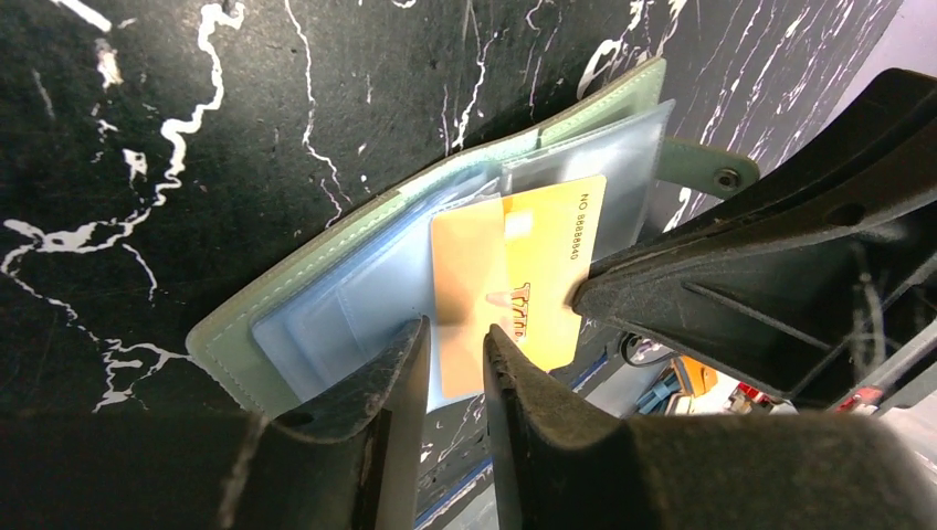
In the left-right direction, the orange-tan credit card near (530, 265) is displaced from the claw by 2.4 cm right.
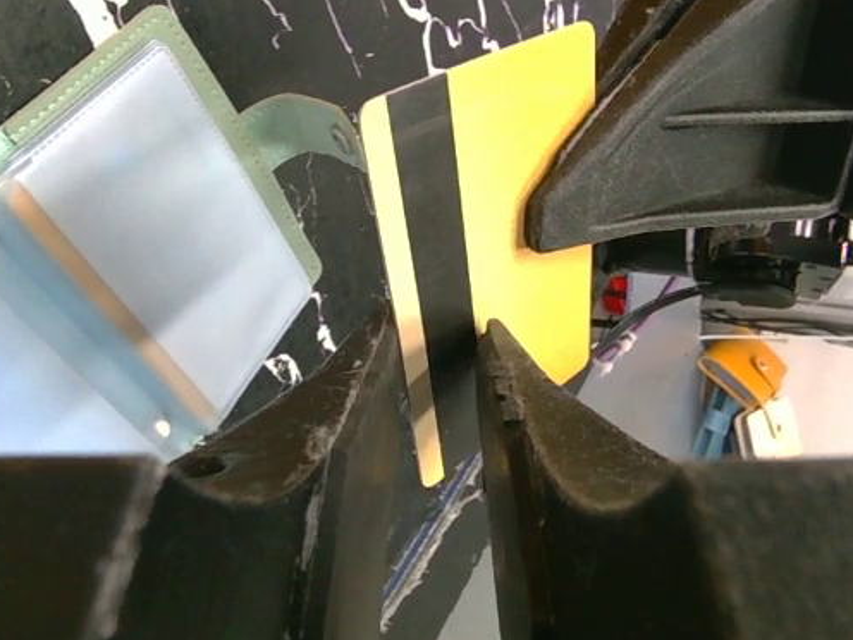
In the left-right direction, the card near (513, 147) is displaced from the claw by 1.5 cm right.
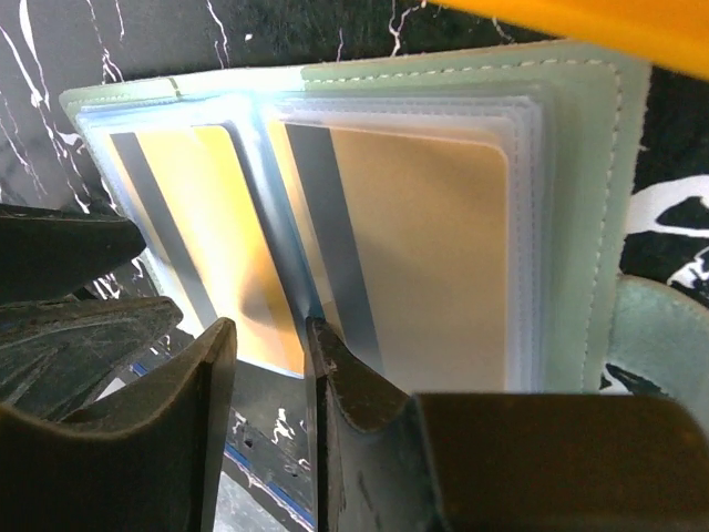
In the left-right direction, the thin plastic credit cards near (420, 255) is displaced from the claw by 3.5 cm right.
